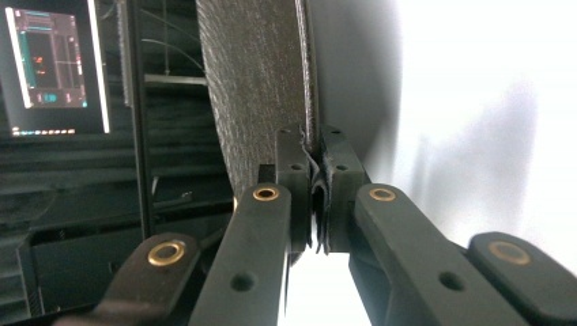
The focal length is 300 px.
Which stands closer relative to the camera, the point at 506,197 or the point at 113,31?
the point at 506,197

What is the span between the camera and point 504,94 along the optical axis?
88 millimetres

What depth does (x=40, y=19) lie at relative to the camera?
3.893 feet

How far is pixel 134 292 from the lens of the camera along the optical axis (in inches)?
2.11

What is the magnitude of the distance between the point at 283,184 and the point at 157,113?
173.1cm

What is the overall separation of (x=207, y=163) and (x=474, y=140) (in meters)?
1.795

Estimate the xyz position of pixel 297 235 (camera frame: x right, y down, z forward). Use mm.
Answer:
(3, 23, 92)

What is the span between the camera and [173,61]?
144.6 cm

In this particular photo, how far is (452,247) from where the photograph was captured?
0.199ft

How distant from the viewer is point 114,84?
136.8cm

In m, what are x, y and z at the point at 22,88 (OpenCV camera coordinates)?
(-1.096, -0.307, 1.207)

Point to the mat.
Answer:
(263, 82)

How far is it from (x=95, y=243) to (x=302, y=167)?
1421 millimetres

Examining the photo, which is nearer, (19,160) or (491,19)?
(491,19)

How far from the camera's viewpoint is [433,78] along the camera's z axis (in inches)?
4.29

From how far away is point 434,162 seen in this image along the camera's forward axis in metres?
0.111

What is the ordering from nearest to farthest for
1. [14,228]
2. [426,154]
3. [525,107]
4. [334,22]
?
[525,107] < [426,154] < [334,22] < [14,228]

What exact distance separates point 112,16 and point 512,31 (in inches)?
62.98
